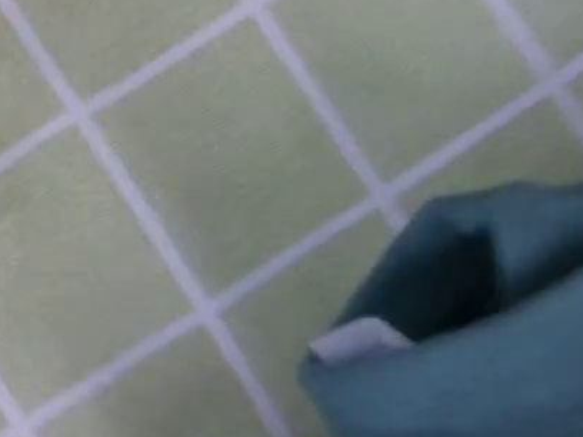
From the camera, how far is the point at (75, 90) (millimeters)? Digits only.
294
Let me know whether the point at (426, 237) is farther from the camera than 330 millimetres. (Y/N)
N
Could you work out the distance between the point at (73, 123) and the point at (132, 274) (millimeters)? Digits only.
36
